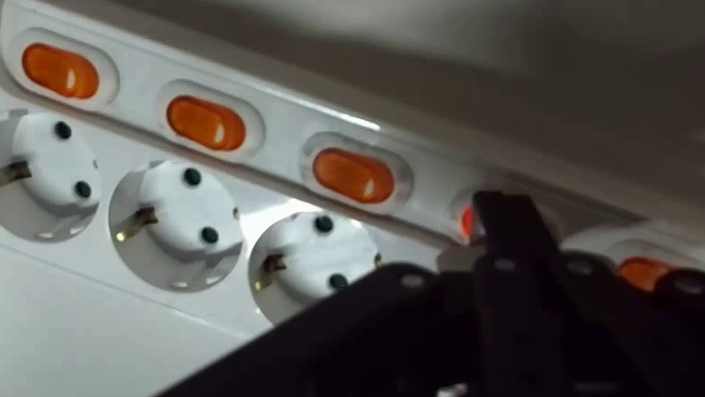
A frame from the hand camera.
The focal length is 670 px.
- How far is point (669,372) from me, looking through this camera?
(a) 18.7 cm
(b) 38.6 cm
(c) 9.0 cm
(d) 79.9 cm
- c
- How far is point (570,38) from me, looking through this camera?
(a) 37.8 cm
(b) 9.5 cm
(c) 18.9 cm
- c
- How far is point (10,134) from me, looking through this camera?
(a) 9.0 cm
(b) 19.5 cm
- b
- How far is point (638,301) from me, looking through this camera?
(a) 11.1 cm
(b) 5.9 cm
- a
